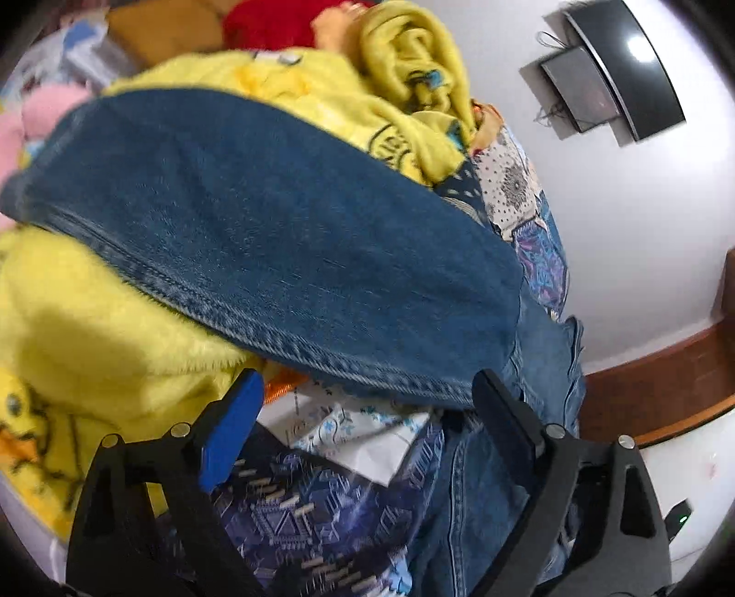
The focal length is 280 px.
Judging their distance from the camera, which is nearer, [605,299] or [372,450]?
[372,450]

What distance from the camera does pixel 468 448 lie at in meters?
0.187

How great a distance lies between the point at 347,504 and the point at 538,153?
61.07 inches

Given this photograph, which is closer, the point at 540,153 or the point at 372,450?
the point at 372,450

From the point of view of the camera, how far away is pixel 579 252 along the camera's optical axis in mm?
1346

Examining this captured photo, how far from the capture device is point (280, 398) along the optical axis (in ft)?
0.425

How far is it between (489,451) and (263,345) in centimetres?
20.0

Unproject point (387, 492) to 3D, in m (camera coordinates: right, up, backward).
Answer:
(0.012, -0.110, -0.130)

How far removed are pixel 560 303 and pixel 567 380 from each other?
0.753 ft

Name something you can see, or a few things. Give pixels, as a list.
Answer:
- yellow fleece garment (106, 331)

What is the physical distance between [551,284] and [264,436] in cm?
57.7

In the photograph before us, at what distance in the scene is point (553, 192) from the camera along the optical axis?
3.914 ft

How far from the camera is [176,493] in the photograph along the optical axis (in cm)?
4.0

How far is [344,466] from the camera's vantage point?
0.128 meters

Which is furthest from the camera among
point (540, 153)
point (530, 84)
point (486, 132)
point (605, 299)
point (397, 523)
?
point (605, 299)

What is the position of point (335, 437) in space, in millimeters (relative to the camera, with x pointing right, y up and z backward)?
(-17, -73, -133)

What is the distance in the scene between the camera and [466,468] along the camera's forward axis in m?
0.177

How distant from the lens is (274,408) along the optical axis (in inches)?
4.99
